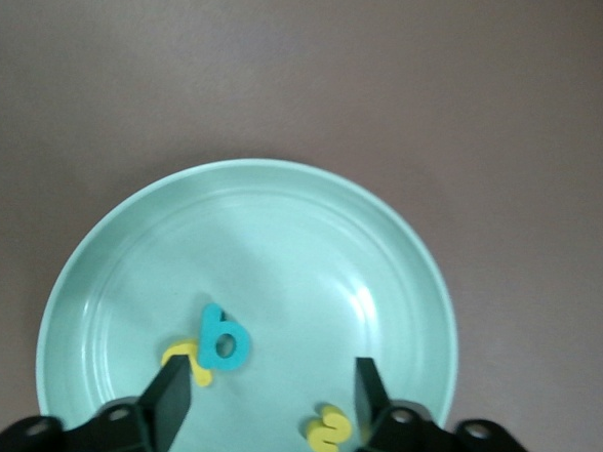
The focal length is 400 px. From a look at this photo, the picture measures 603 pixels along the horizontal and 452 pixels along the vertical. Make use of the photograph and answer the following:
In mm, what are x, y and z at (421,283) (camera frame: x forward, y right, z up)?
(200, 61, -29)

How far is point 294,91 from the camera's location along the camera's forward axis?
8.15 inches

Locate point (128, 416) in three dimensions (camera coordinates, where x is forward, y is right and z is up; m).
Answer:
(0.111, -0.049, -0.054)

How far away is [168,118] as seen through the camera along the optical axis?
0.200 meters

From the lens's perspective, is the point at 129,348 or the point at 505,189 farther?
the point at 505,189

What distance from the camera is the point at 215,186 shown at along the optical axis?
0.187 meters

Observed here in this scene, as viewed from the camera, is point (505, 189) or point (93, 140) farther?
point (505, 189)

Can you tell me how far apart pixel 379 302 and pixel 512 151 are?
0.375 ft

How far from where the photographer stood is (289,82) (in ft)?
0.677

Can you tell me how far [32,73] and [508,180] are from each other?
0.835 ft

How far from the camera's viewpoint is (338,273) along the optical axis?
21.0 centimetres

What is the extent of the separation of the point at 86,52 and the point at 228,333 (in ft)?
0.509

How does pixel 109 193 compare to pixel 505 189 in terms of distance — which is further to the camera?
pixel 505 189

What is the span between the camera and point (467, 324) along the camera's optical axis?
8.91 inches

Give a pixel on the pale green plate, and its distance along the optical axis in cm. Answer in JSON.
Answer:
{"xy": [309, 250], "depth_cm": 20.8}

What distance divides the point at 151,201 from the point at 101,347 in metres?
0.080

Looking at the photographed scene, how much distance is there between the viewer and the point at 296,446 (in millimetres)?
213

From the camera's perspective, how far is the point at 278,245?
8.11 inches
